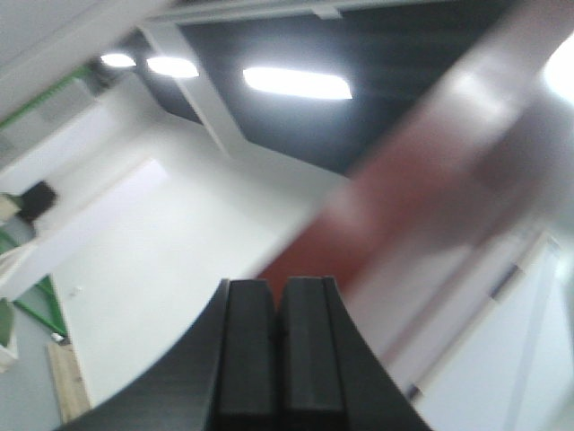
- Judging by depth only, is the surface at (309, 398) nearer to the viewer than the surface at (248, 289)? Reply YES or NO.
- YES.
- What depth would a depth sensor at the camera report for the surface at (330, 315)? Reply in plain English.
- It's 9.6 cm away.
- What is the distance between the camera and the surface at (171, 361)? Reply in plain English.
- I'd estimate 8.0 cm.
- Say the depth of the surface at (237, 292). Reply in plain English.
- I'd say 10.3 cm.
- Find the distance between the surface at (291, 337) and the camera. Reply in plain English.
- Looks like 8.7 cm.
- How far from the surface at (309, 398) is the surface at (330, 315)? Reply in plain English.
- Around 2.5 cm.
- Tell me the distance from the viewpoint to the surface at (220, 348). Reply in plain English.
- 8.5 cm from the camera.
